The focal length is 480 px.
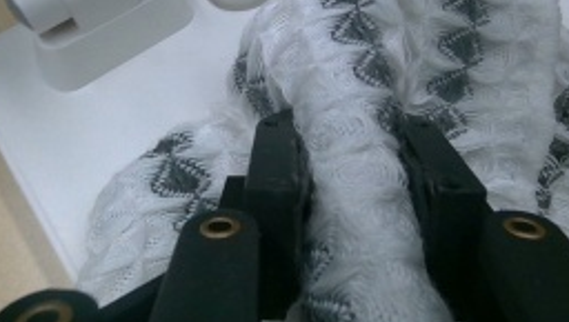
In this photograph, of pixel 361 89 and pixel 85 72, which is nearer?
pixel 361 89

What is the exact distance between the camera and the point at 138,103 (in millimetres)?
154

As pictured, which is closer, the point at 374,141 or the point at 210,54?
the point at 374,141

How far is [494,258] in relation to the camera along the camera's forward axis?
63mm

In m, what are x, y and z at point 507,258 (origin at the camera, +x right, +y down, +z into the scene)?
(0.029, 0.012, 0.062)

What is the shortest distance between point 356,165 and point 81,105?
4.28 inches

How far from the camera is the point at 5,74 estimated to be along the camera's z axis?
0.17 meters

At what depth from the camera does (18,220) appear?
138mm

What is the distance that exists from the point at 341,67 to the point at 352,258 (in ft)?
0.12

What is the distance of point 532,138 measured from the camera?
0.312ft

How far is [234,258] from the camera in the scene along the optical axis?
0.06 meters

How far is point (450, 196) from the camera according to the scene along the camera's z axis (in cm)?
7.1

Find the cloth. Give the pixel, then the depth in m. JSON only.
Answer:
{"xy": [452, 43], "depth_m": 0.100}

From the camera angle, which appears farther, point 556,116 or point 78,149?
point 78,149

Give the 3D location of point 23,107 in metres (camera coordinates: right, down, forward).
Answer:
(-0.084, -0.018, 0.158)

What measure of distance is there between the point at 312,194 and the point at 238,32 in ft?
0.32

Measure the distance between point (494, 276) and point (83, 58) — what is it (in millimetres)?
135

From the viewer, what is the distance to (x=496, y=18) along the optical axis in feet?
0.33
